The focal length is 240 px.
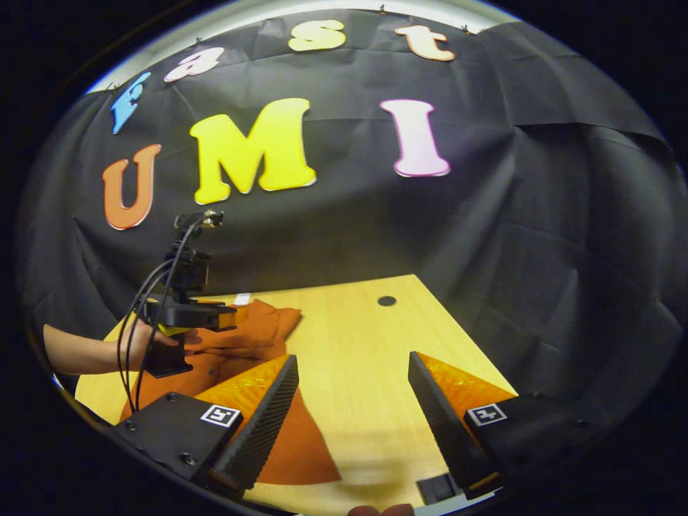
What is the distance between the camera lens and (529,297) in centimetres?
58.8

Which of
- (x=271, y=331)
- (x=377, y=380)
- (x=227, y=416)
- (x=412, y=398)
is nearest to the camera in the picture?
(x=227, y=416)

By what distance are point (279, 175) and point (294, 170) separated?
4.3 cm

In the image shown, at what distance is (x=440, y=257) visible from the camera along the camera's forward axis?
0.735 metres

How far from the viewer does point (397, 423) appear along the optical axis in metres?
0.266

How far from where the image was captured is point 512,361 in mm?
619

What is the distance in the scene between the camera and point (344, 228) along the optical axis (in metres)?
0.655

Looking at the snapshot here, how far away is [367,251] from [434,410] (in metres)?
0.633

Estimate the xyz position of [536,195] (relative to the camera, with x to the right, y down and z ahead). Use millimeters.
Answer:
(623, -241, 525)

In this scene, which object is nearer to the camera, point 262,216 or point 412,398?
point 412,398

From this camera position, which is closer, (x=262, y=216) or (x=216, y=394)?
(x=216, y=394)

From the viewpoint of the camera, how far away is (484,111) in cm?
51.0

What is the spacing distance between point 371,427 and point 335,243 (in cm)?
54.6

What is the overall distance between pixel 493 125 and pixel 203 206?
97.6 cm

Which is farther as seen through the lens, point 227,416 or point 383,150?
point 383,150

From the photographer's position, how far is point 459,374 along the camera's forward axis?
0.103 meters

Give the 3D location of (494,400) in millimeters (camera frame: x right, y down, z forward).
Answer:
(70, 76, 70)

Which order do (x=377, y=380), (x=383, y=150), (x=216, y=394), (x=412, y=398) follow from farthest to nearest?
(x=383, y=150) > (x=377, y=380) > (x=412, y=398) > (x=216, y=394)

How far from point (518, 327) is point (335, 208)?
78.9cm

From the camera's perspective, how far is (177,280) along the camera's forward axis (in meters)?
0.245

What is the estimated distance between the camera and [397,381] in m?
0.360

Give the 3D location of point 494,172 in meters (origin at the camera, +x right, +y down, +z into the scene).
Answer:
(0.497, -0.330, 0.593)

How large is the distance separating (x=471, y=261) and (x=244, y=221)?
30.14 inches
